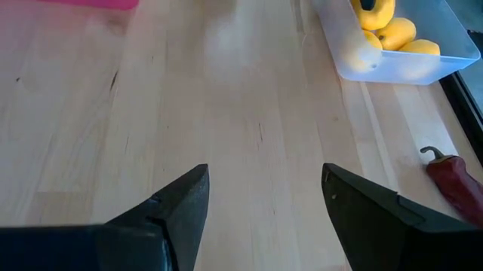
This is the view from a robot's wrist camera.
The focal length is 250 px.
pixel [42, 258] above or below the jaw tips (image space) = below
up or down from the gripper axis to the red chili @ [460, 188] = down
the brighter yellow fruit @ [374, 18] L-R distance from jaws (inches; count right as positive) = +6.6
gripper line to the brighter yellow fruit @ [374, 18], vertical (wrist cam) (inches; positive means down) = -3.4
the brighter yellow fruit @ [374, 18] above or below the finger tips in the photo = above
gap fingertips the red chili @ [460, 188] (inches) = 11.7
